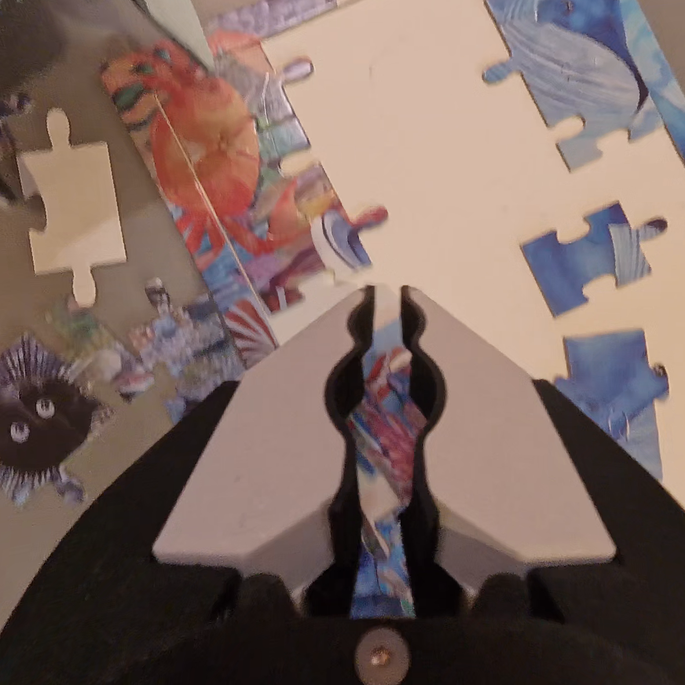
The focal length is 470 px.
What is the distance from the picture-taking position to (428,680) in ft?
0.156

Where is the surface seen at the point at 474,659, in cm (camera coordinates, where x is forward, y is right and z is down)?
(4.9, 1.4, 3.4)

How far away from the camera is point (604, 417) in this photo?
0.183 m

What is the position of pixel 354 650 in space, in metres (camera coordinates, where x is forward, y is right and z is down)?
(0.051, 0.002, 0.033)

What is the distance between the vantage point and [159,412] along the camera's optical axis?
0.627ft

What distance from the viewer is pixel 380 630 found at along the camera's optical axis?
52 mm

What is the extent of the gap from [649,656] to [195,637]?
0.051 metres

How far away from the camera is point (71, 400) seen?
193 mm

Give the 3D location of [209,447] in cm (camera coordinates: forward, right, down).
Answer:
(8.2, -2.2, 1.8)

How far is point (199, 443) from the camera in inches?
3.27

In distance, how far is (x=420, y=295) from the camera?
12.4 centimetres

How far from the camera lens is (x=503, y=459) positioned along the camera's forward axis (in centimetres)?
7.6

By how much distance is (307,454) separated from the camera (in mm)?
79
